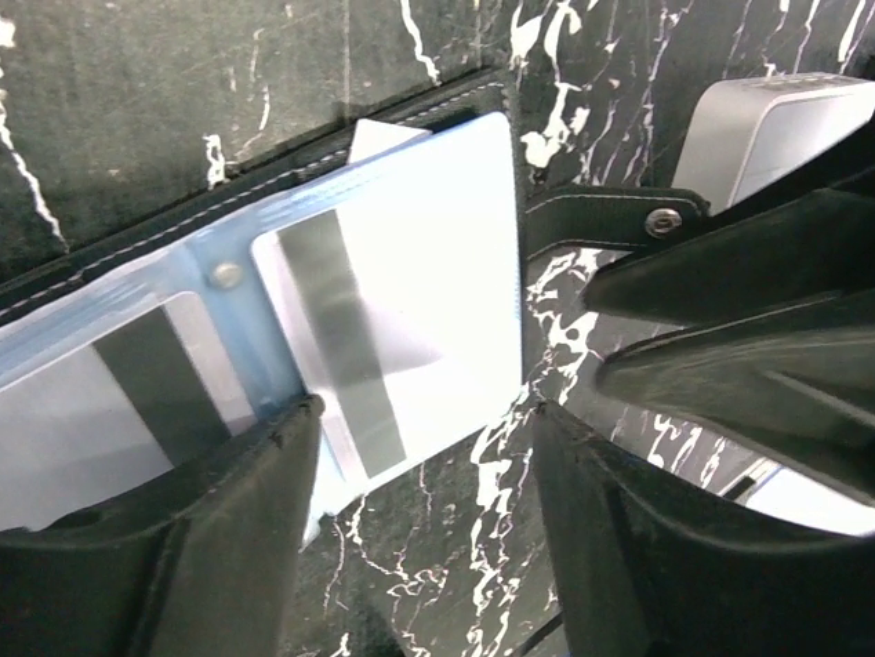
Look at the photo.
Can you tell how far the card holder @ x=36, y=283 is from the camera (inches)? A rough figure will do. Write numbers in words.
four inches
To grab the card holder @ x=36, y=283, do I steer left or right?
left
